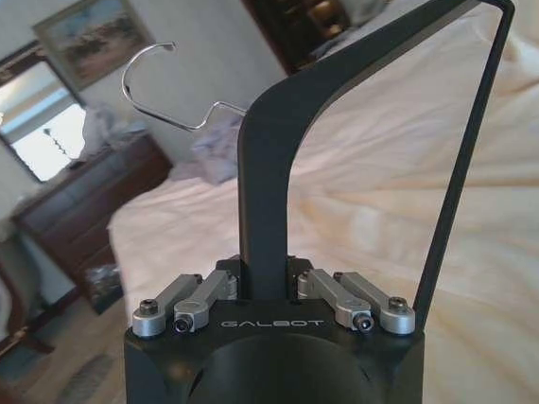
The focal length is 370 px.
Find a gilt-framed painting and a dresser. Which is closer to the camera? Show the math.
Gilt-framed painting: pixel (91, 37), depth ≈ 315.4 cm
Dresser: pixel (65, 219), depth ≈ 271.6 cm
Comparison: 271.6 < 315.4
Closer: dresser
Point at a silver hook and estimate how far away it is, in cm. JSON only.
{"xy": [168, 46], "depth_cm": 339.6}
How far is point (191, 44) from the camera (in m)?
3.475
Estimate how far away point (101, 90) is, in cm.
321.2
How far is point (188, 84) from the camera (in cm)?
348.7
